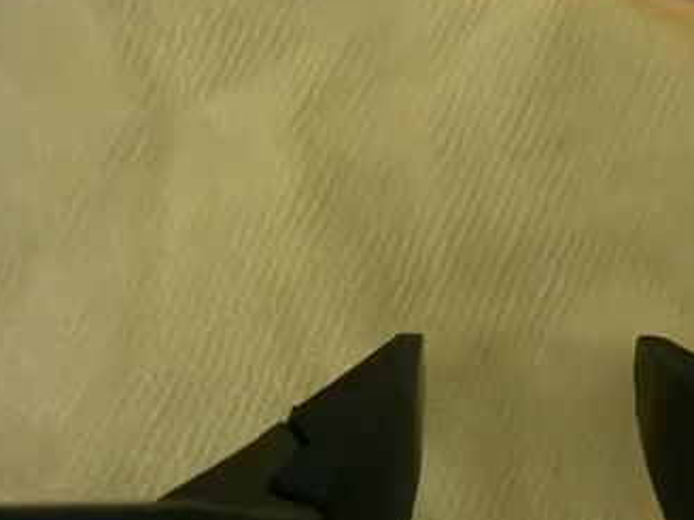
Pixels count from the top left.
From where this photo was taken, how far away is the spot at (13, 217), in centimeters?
It's 12.9 cm away.
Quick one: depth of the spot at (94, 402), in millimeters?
Estimated at 124 mm.
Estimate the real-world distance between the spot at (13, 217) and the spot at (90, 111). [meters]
0.022 m
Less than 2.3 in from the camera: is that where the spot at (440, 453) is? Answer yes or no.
no
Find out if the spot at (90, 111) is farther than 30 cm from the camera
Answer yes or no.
no
